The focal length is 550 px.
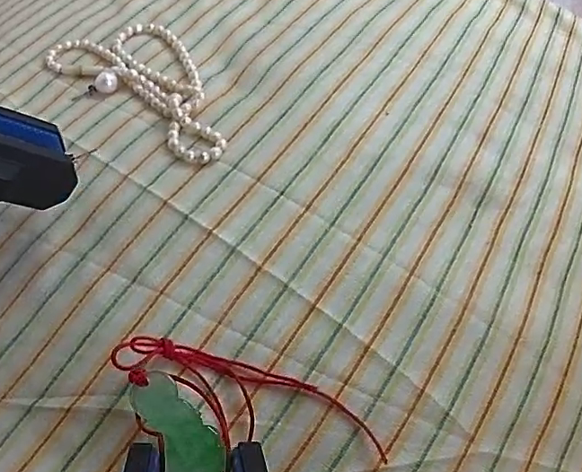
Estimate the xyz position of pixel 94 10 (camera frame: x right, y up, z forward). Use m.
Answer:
(-0.088, 0.110, 0.236)

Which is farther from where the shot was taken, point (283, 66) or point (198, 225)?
point (283, 66)

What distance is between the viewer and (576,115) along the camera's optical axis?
0.705ft

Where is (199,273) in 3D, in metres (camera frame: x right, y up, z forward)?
(-0.026, -0.011, 0.156)

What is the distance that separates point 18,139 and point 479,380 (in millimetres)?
142

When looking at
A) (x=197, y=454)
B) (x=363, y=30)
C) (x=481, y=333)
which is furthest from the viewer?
(x=363, y=30)

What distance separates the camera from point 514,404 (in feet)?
0.458

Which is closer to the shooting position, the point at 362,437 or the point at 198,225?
the point at 362,437

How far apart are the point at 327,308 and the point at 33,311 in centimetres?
8.4

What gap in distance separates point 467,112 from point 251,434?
0.147 metres

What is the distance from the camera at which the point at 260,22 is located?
23.2 centimetres

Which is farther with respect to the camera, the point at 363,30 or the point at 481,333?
the point at 363,30

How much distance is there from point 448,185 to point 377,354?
6.9cm

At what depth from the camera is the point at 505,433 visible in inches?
5.30

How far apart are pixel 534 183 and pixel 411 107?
54 mm

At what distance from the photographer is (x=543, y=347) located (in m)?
0.149

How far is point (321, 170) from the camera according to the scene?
0.594 ft

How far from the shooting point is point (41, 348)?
0.458ft

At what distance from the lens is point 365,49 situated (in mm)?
223

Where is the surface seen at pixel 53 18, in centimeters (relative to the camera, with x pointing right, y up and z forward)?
(-10.7, 10.7, 23.1)

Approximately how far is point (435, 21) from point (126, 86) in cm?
14.4

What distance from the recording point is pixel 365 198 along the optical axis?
175 mm

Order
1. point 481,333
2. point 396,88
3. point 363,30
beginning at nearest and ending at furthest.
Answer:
point 481,333 < point 396,88 < point 363,30
